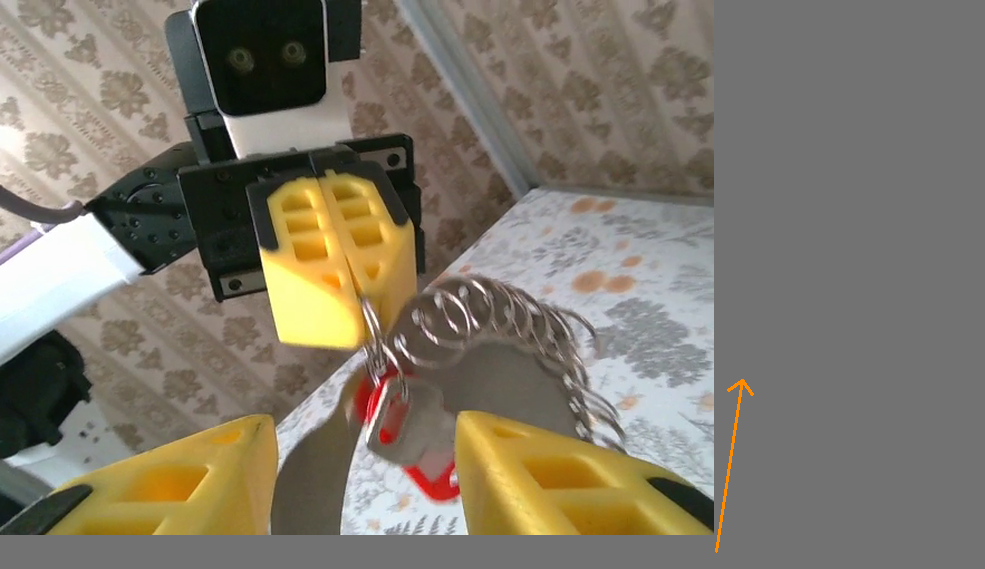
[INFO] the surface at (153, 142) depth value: 26.7 inches.
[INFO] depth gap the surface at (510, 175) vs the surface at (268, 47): 28.3 inches.
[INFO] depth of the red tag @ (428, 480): 5.0 inches.
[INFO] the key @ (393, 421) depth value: 4.7 inches.
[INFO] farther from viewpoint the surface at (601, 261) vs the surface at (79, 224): The surface at (601, 261).
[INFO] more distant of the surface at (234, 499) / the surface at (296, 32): The surface at (296, 32).
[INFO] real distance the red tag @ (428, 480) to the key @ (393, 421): 0.9 inches.
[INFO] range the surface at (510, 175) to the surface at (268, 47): 31.4 inches.
